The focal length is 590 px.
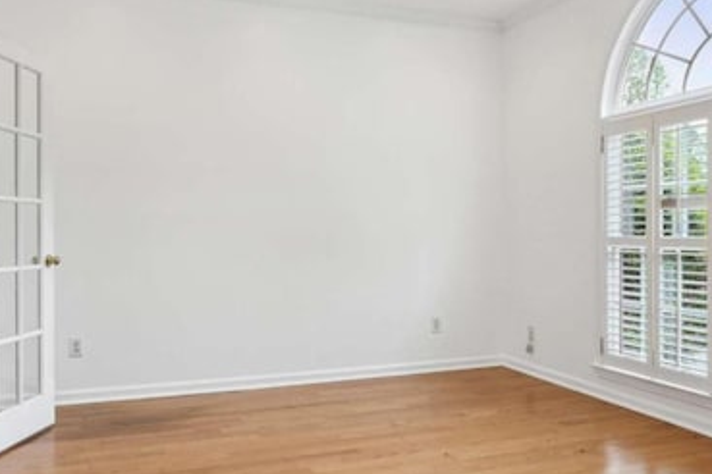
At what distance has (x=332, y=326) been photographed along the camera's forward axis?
4.24 metres

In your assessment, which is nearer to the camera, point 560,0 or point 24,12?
point 24,12

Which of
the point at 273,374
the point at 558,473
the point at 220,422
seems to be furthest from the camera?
the point at 273,374

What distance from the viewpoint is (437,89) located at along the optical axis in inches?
181

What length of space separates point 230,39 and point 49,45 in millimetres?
1145

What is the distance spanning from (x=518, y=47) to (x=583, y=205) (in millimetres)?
1407

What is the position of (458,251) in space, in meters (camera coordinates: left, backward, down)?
(-0.78, -4.65, 0.12)

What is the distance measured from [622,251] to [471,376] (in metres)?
1.38

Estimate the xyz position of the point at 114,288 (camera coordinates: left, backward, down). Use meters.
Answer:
(1.56, -3.66, 0.33)

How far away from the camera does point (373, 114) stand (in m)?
4.38

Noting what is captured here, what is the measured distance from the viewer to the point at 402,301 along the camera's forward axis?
4453 millimetres

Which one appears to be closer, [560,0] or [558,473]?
[558,473]

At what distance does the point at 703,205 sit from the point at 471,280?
176cm

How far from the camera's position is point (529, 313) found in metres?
4.54

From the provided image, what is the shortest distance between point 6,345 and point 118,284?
0.89 metres

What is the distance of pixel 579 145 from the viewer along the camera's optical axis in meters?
4.11

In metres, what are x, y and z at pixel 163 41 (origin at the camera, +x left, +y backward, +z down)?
(1.28, -3.80, -1.29)

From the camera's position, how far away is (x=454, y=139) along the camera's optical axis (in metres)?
4.66

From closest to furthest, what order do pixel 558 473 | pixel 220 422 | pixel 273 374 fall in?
1. pixel 558 473
2. pixel 220 422
3. pixel 273 374

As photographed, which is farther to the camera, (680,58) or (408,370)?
(408,370)

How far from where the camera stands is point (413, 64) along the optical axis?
14.8 ft

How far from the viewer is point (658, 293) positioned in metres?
3.56

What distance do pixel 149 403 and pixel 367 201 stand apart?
81.0 inches
